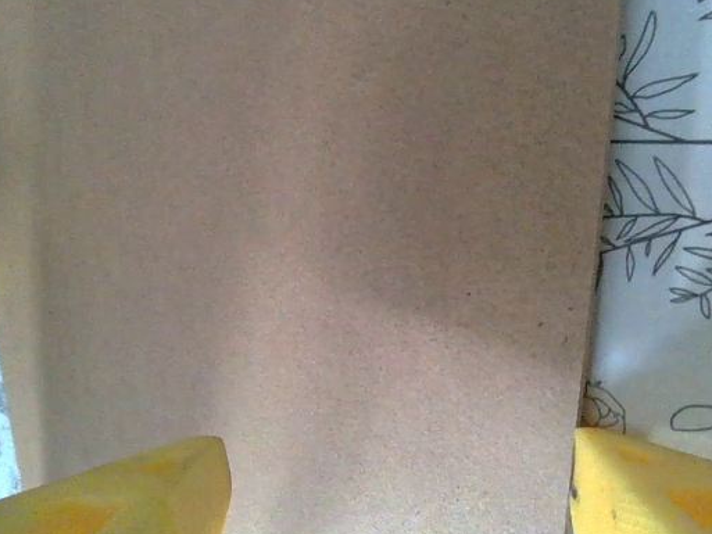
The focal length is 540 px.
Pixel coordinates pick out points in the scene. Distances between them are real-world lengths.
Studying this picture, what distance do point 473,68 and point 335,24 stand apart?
3.5 centimetres

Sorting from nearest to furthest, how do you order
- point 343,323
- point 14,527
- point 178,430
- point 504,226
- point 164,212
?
1. point 14,527
2. point 504,226
3. point 343,323
4. point 164,212
5. point 178,430

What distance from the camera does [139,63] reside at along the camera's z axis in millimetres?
165

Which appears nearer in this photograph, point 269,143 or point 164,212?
point 269,143

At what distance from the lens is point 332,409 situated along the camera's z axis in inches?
5.42

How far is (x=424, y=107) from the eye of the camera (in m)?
0.10

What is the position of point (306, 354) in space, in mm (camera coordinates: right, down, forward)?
(-13, 22, 140)

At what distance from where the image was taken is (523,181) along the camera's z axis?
93 mm

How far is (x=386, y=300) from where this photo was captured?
11.9cm

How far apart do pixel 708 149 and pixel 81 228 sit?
0.21m

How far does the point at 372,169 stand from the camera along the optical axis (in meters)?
0.12

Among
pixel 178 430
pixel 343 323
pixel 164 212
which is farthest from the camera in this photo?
pixel 178 430

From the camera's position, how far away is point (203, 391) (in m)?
0.18

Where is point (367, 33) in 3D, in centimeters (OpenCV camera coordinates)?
(0.2, -4.7, 10.9)

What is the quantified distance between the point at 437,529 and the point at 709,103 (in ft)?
0.33

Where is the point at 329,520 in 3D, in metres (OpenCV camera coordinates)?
(-0.007, 0.068, 0.147)

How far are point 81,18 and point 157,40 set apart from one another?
0.05 m

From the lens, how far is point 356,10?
0.360 feet

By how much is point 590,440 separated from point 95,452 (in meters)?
0.23

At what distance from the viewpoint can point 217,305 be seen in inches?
6.38

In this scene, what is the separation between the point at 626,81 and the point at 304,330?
0.09m

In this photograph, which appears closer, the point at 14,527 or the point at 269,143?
the point at 14,527

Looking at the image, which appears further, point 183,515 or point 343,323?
point 343,323
